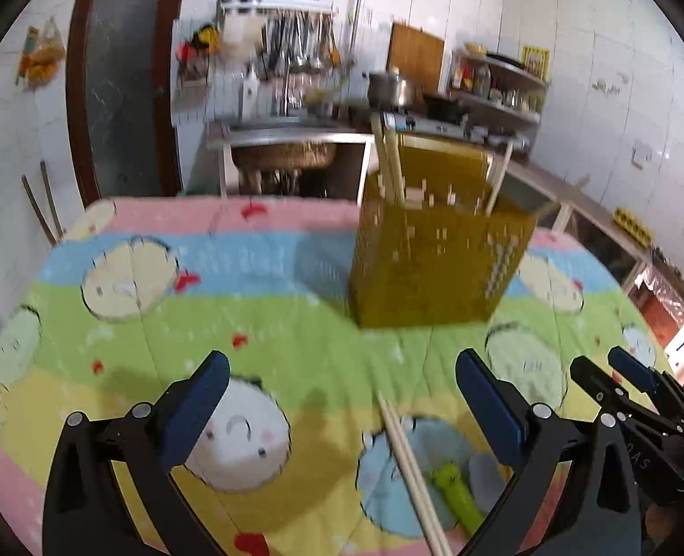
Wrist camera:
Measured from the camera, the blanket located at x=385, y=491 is 0.14 meters away.
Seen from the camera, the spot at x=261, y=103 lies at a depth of 1.17 meters.
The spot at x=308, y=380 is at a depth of 0.21 meters.
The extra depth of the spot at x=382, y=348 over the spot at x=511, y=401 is 0.17 meters.
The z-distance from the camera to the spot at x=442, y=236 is 0.20 meters.
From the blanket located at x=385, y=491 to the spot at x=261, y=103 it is 1.52 meters.
